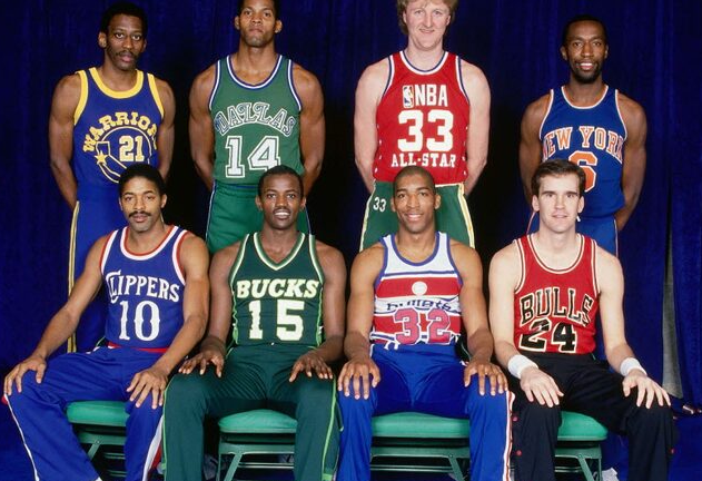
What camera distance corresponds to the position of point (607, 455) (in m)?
3.06

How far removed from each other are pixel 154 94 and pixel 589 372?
2.12m

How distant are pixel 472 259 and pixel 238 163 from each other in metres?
1.08

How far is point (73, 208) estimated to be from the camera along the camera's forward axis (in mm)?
3588

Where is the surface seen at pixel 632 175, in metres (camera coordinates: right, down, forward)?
(1.22, -0.28, 3.58)

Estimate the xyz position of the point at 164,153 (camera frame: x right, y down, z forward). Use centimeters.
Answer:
(-81, -38, 365)

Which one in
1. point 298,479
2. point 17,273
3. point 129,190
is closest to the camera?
point 298,479

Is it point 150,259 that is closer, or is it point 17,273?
point 150,259

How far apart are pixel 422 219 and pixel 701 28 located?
2.03 meters

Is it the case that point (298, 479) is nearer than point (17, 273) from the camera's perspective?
Yes

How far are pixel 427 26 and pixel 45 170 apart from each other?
8.08 feet

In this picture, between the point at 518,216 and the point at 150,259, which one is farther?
the point at 518,216

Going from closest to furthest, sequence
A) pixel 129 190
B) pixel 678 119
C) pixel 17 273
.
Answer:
pixel 129 190 → pixel 678 119 → pixel 17 273

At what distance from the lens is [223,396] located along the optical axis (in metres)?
2.72

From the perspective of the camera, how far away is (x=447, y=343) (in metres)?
2.98

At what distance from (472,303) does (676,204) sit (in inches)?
65.3

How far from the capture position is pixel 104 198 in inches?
138

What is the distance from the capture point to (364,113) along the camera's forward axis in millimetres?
3436

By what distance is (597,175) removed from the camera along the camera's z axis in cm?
339

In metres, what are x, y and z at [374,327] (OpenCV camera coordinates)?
(0.09, 0.32, 3.03)

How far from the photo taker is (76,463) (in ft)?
9.12

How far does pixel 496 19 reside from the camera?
4.11 metres

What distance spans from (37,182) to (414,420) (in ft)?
9.53
